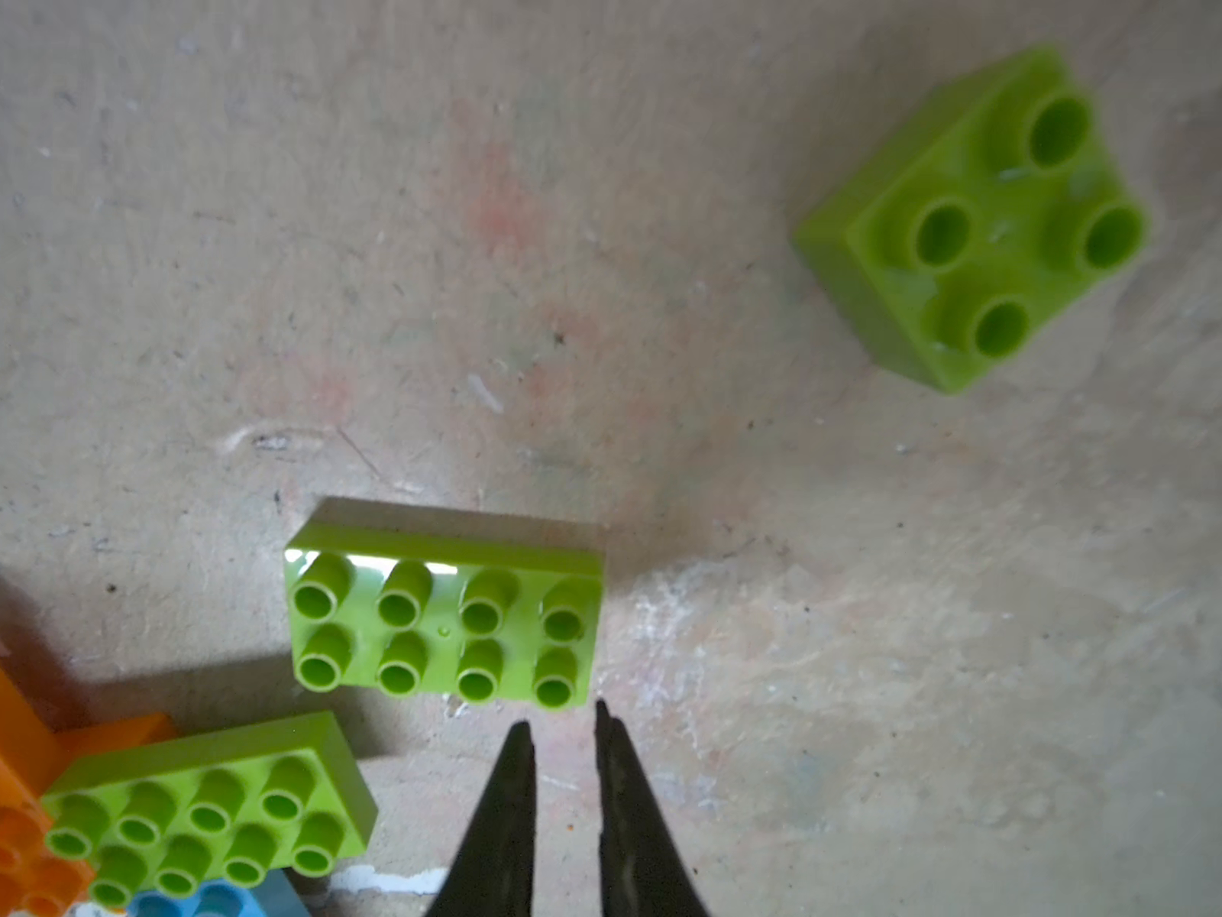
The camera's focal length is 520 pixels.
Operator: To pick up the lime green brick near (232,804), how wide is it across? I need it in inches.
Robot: 1.3 inches
